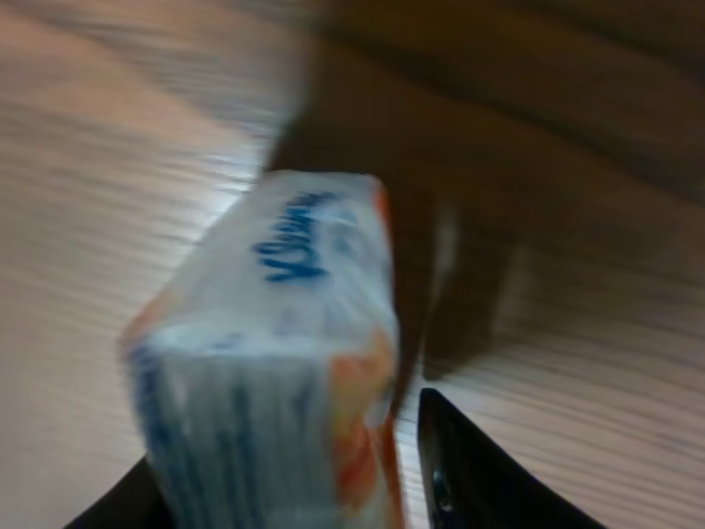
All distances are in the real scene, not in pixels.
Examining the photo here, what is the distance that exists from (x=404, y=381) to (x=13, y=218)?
0.09 metres

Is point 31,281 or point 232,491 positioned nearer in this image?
point 232,491

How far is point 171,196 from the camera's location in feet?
0.30

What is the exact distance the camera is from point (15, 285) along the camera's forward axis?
0.11 m

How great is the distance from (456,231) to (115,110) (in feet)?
0.22

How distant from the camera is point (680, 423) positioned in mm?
106

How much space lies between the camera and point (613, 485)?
0.12 metres

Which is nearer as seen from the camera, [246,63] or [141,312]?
[246,63]

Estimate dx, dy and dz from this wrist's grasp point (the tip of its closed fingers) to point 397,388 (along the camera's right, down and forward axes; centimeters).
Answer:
(1.9, -0.6, 1.5)

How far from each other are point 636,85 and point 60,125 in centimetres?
10.1

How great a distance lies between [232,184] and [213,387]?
42mm

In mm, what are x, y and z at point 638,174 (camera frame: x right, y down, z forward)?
(47, -15, 83)

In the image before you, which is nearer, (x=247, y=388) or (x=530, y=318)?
(x=247, y=388)

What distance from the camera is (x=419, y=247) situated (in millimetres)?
93

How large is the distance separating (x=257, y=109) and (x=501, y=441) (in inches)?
3.55

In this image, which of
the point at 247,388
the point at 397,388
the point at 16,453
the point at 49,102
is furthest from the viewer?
the point at 16,453

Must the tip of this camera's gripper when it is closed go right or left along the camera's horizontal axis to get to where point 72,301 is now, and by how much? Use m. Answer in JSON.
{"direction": "left", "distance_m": 0.057}

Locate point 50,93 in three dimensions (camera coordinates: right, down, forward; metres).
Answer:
(-0.057, -0.033, 0.085)

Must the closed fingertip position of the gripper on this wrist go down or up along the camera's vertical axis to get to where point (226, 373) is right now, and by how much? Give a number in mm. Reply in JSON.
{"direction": "up", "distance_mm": 20}

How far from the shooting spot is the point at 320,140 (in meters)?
0.09

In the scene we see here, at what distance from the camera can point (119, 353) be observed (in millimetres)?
113

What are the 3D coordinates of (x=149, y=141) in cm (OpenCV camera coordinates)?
(-3.9, -2.4, 8.8)

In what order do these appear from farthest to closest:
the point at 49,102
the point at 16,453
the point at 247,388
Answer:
the point at 16,453
the point at 49,102
the point at 247,388

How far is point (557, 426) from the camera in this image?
11.0cm

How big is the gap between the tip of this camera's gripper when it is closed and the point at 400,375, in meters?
0.03

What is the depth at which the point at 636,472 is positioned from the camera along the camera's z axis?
11.3cm

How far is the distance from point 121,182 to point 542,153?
0.08 m
